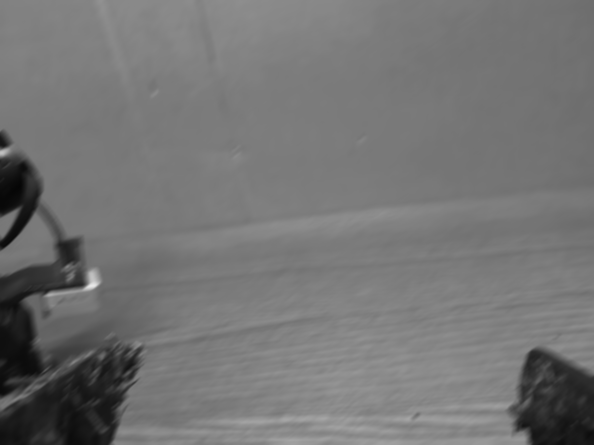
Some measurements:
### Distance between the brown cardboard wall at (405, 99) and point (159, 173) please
Roughly 40 cm

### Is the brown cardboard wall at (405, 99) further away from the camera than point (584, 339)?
Yes

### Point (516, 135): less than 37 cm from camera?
No

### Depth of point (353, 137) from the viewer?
Roughly 59 cm

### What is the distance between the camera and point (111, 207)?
Roughly 69 cm

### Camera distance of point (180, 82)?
Roughly 59 cm

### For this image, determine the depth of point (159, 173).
Roughly 66 cm

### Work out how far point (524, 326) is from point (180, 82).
Roughly 53 cm

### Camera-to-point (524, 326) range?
Roughly 34 cm

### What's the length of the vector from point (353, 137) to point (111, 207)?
Roughly 42 cm

